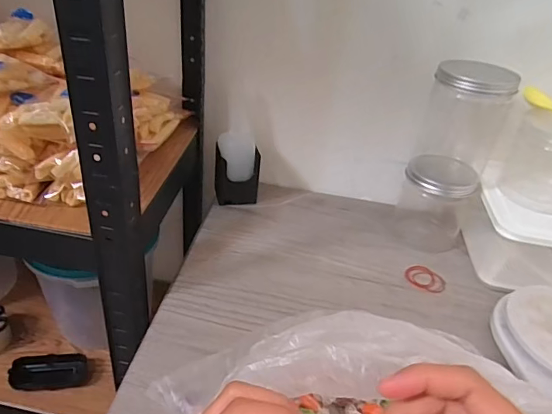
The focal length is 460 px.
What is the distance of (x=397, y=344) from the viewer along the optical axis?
1.058 feet

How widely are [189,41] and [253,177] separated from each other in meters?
0.21

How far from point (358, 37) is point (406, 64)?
7.4cm

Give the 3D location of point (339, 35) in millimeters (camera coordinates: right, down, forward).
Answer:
(86, -236, 636)

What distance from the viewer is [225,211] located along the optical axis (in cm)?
67.0

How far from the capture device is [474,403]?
0.20 metres

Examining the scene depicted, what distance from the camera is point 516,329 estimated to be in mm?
489

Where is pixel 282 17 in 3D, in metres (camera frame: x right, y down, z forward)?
(0.008, -0.261, 0.633)

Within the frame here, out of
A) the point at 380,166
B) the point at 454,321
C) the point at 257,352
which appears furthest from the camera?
the point at 380,166

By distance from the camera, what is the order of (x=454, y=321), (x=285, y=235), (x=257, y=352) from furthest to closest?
(x=285, y=235)
(x=454, y=321)
(x=257, y=352)

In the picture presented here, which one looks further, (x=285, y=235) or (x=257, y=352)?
(x=285, y=235)

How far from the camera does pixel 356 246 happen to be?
64.7 cm

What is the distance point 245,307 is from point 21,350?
481mm

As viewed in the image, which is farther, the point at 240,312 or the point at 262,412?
the point at 240,312

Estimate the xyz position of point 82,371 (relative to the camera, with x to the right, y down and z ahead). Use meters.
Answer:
(-0.310, 0.264, 0.713)

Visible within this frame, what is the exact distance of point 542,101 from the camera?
0.58m

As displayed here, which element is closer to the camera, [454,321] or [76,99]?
[76,99]

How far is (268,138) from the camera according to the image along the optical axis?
2.351ft

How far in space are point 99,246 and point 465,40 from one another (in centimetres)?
51.5

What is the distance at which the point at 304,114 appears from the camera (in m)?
0.70

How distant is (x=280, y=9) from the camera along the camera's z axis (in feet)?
2.06

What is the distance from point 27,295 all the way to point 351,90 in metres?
0.72

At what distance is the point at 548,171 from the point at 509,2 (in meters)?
0.22
